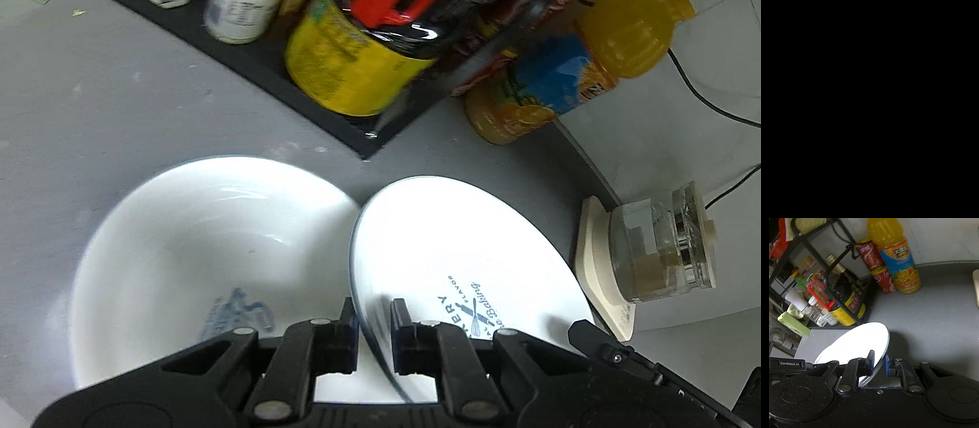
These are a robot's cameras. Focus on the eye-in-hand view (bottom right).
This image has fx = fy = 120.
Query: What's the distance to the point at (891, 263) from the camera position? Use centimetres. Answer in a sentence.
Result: The point at (891, 263) has a depth from the camera of 27.5 cm.
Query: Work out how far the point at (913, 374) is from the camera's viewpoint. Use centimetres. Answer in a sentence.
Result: The distance between the lens and the point at (913, 374) is 7.0 cm.
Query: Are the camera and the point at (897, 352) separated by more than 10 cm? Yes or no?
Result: yes
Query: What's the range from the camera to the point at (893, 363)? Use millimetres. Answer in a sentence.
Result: The depth of the point at (893, 363) is 99 mm.
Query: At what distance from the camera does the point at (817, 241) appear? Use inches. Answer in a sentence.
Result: Measured from the camera, the point at (817, 241) is 12.8 in away.
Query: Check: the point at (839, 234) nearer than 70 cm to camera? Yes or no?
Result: yes
